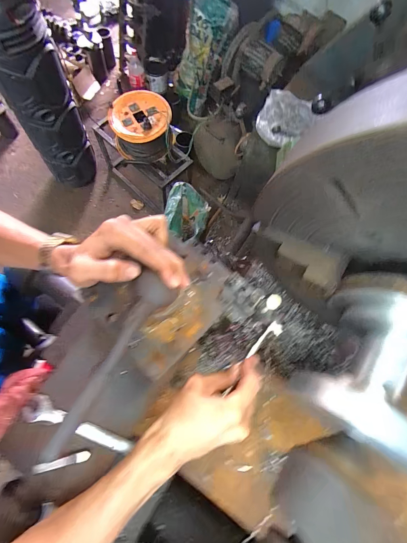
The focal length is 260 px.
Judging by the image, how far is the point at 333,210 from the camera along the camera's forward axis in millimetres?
356

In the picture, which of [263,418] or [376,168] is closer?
[376,168]

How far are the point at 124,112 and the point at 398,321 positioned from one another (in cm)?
125.2

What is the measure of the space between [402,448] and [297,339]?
402 mm

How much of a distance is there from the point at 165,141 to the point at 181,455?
3.768 ft

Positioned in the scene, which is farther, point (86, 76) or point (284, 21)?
point (86, 76)

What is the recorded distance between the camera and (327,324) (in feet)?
2.313

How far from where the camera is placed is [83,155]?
142.6 cm

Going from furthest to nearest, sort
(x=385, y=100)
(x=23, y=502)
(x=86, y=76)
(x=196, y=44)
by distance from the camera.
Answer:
(x=86, y=76)
(x=196, y=44)
(x=23, y=502)
(x=385, y=100)

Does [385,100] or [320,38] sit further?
[320,38]

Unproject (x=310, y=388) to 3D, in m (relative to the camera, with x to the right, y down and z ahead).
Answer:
(0.116, 0.128, 0.306)

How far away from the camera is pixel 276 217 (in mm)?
424

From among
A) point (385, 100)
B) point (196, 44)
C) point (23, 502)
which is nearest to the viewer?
point (385, 100)

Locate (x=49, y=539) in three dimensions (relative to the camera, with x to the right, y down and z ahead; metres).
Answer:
(-0.146, 0.252, 0.244)

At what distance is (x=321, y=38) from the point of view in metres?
1.101

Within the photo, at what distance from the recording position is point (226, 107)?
1245mm

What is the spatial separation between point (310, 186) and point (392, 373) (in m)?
0.243

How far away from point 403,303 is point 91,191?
159.7 centimetres

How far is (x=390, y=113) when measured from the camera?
259 mm

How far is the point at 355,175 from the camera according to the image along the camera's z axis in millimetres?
301

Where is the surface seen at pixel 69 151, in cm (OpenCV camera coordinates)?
(-67.5, -60.1, 125.3)

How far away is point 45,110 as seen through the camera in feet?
3.416

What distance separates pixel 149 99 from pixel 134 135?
167 mm
